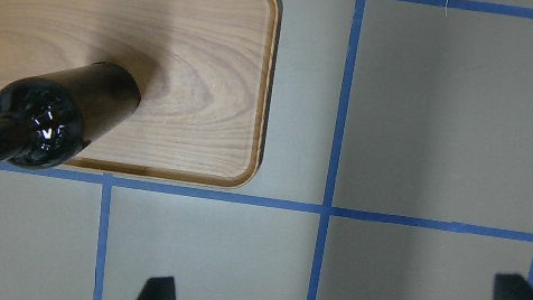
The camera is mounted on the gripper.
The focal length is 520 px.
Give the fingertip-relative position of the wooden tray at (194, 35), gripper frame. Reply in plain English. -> Should be 11.3 centimeters to the left, 8.6 centimeters up and 38.7 centimeters forward.
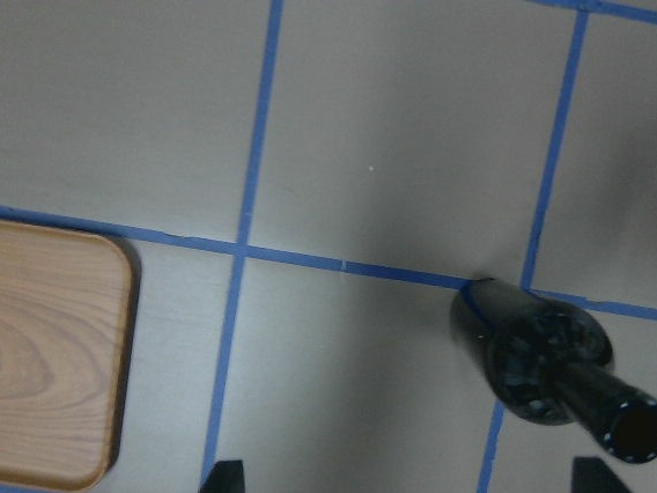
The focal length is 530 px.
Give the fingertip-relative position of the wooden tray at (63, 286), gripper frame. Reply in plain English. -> Should be 26.3 centimeters to the left, 2.1 centimeters up and 29.0 centimeters forward.
